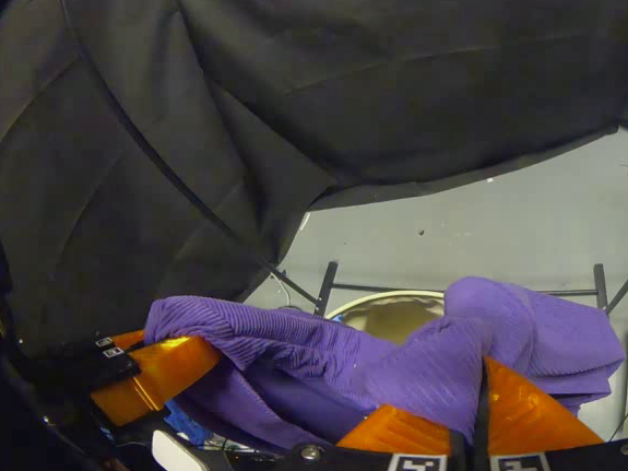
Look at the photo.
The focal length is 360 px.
camera to the spot at pixel (217, 55) distance pls
[cm] 97.2 centimetres.
How far from the camera would you say the spot at pixel (589, 26) is? [cm] 58.1 centimetres.
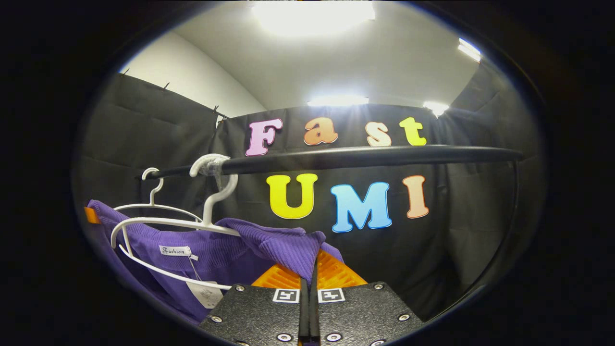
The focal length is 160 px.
camera to the purple garment seen at (269, 247) distance pls
[cm] 11.2 centimetres.
How far from the camera would you say the spot at pixel (425, 191) is? [cm] 78.6 centimetres.
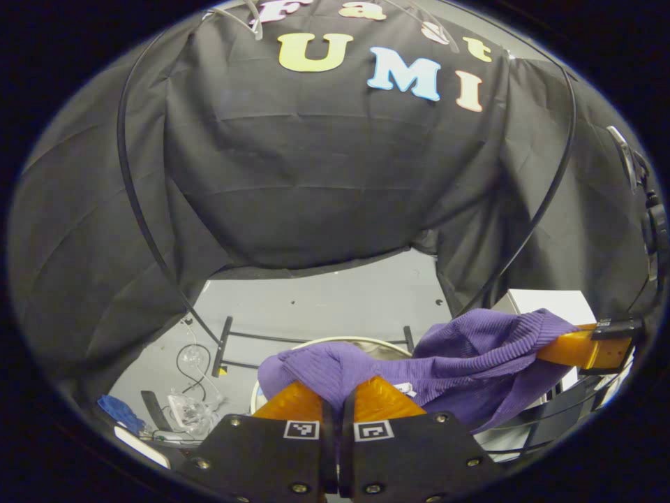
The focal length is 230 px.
camera to the spot at pixel (423, 155) distance pls
[cm] 95.9 centimetres.
How far from the camera would you say the spot at pixel (442, 250) is? [cm] 128.1 centimetres.
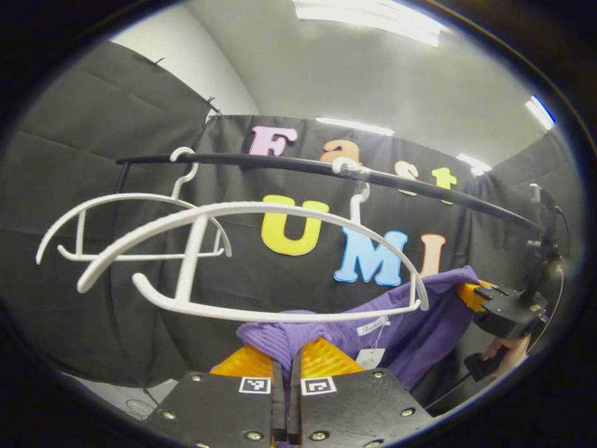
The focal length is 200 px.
camera to the spot at pixel (147, 264) distance pls
[cm] 82.7 centimetres.
How far from the camera would you say the spot at pixel (157, 264) is? [cm] 87.9 centimetres.
